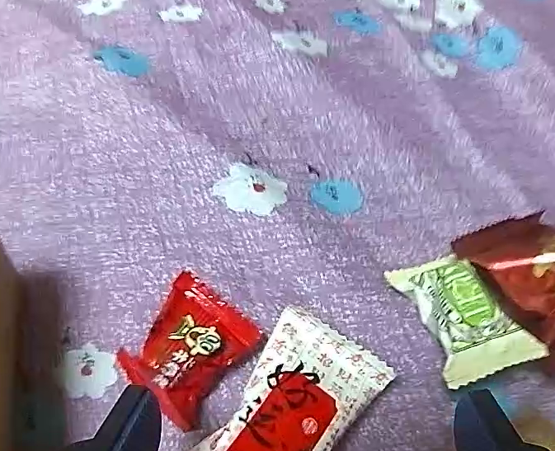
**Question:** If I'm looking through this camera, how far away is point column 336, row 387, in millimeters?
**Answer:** 138 mm

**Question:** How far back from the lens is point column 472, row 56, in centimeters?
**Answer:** 24.4 cm

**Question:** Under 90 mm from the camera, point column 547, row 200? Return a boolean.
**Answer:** false

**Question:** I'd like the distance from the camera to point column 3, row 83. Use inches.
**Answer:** 8.1 in

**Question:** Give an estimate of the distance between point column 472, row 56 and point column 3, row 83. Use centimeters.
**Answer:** 23.2 cm

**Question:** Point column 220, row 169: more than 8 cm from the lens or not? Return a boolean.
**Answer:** true

